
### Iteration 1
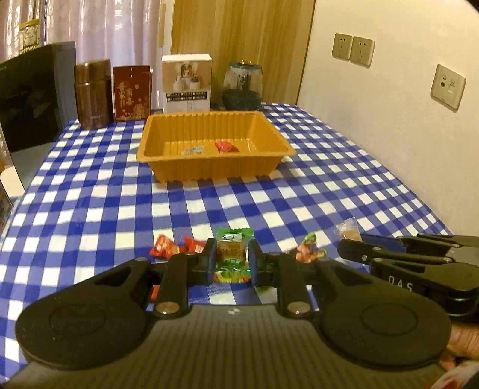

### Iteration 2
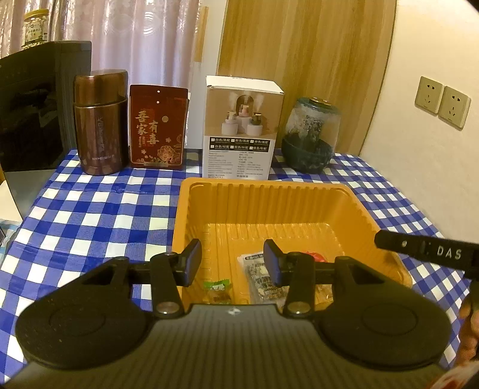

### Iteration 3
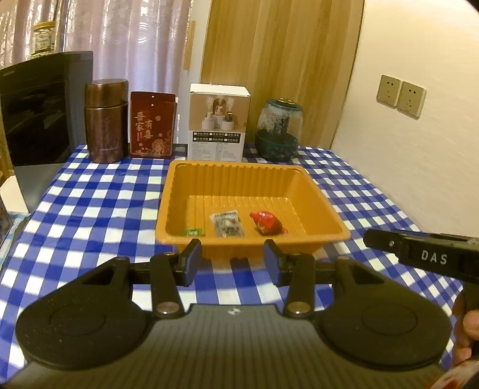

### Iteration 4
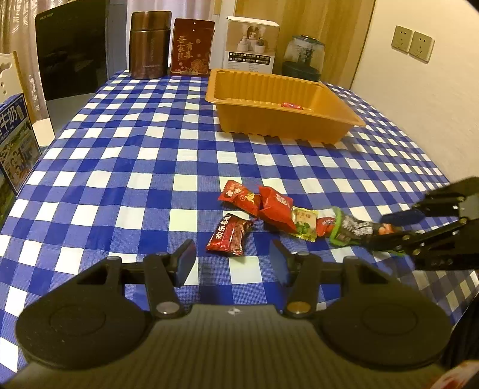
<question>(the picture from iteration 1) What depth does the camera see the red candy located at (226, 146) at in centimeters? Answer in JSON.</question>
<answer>{"answer_cm": 43.1}</answer>
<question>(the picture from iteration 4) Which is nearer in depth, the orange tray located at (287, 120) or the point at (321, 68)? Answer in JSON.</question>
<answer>{"answer": "orange tray located at (287, 120)"}</answer>
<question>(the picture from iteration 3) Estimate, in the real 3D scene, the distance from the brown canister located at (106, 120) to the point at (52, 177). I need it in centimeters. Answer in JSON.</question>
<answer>{"answer_cm": 44.2}</answer>
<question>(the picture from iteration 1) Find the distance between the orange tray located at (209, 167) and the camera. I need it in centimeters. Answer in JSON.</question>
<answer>{"answer_cm": 38.3}</answer>
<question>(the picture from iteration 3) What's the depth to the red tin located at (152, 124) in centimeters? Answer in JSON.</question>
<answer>{"answer_cm": 48.9}</answer>
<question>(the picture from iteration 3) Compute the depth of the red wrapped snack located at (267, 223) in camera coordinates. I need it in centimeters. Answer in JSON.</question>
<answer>{"answer_cm": 34.7}</answer>
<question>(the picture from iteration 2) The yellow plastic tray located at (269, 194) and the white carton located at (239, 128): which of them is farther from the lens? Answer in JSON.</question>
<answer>{"answer": "white carton"}</answer>
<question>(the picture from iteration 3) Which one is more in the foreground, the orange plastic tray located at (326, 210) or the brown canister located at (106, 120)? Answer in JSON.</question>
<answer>{"answer": "orange plastic tray"}</answer>
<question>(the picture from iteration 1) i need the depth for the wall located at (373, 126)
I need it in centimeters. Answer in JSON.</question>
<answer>{"answer_cm": 54.5}</answer>
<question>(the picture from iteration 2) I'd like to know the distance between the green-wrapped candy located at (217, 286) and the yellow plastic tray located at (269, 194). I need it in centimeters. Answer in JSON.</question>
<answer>{"answer_cm": 16.2}</answer>
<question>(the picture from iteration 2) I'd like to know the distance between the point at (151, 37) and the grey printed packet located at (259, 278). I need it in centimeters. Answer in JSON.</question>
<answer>{"answer_cm": 129.9}</answer>
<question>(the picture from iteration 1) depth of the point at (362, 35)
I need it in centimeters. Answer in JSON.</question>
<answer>{"answer_cm": 47.6}</answer>
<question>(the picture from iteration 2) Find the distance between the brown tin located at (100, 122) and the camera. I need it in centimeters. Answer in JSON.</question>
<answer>{"answer_cm": 33.8}</answer>
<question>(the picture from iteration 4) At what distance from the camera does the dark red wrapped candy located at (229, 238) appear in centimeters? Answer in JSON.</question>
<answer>{"answer_cm": 20.1}</answer>
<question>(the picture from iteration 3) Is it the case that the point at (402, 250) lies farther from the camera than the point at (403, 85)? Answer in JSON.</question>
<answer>{"answer": false}</answer>
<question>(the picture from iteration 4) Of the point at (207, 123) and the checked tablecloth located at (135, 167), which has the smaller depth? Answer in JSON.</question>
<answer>{"answer": "checked tablecloth located at (135, 167)"}</answer>
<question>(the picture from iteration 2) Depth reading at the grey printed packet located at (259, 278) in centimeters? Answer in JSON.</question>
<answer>{"answer_cm": 24.2}</answer>
